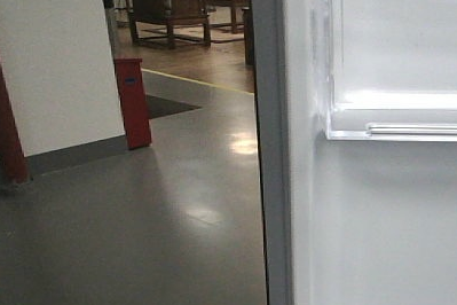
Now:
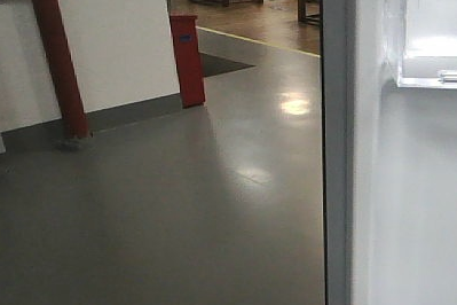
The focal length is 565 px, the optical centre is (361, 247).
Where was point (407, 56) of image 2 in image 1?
[337, 109]
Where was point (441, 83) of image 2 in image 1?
[369, 135]
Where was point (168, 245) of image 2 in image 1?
[114, 291]
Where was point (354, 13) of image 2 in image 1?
[284, 69]
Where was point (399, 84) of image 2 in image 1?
[328, 137]
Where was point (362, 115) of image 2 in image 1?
[296, 165]
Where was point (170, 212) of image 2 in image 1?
[115, 257]
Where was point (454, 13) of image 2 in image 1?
[380, 69]
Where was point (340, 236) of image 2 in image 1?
[281, 282]
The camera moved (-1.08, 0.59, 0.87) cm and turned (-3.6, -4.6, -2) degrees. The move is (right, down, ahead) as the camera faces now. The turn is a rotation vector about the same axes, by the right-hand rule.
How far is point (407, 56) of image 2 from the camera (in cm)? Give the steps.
Match in image 1: (337, 109)
Lens distortion: small
Without the rotation = (337, 109) rotated by (3.6, 4.6, 2) degrees = (388, 71)
Parallax in x = 388 - 407 = -19 px
Pixels from centre = 388 - 361 = 27 px
Depth = (focal length · move right - pixels from centre · move ahead) / parallax = (565 · (-1.08) - 27 · 0.87) / (-19) = (-610.2 - 23.49) / (-19) = -633.69 / (-19) = 33.4 cm
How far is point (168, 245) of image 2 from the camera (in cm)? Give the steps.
Match in image 1: (114, 291)
Lens distortion: small
Without the rotation = (114, 291) rotated by (3.6, 4.6, 2) degrees = (166, 247)
Parallax in x = 166 - 168 = -2 px, too small to triangulate
Estimated depth ≈ 219.5 cm
